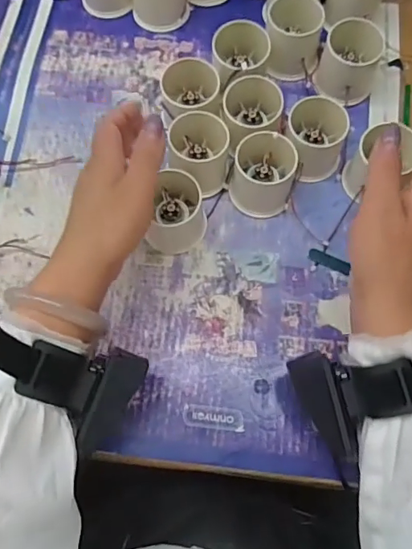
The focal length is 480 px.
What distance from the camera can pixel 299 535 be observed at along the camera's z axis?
0.406 meters

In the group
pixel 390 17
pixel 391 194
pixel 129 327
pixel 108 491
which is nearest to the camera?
pixel 391 194

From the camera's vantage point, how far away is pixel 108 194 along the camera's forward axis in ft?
1.019

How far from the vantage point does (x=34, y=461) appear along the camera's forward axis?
11.15 inches

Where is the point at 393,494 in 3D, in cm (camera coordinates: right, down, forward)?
(11.9, 14.0, 29.6)

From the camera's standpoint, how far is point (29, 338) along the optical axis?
0.967 feet

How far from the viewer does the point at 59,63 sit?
0.486 metres

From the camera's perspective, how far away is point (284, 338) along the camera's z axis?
0.394 m

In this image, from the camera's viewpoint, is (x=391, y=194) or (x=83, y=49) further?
(x=83, y=49)

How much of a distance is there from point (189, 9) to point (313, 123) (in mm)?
187

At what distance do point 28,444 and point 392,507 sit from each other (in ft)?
0.756

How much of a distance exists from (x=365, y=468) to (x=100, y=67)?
1.403ft

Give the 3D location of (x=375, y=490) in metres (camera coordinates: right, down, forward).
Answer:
(0.111, 0.142, 0.307)

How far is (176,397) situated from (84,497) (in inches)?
6.28

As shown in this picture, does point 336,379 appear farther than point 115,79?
No

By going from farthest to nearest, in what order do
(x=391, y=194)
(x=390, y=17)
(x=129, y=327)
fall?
1. (x=390, y=17)
2. (x=129, y=327)
3. (x=391, y=194)

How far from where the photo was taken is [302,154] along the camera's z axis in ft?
1.476

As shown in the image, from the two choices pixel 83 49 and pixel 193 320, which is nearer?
pixel 193 320

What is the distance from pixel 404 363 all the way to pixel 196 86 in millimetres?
306

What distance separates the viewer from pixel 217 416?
37.1cm

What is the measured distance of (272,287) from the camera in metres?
0.411

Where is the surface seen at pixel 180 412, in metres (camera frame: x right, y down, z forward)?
(-0.020, 0.109, 0.372)

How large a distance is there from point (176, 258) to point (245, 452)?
0.171 metres
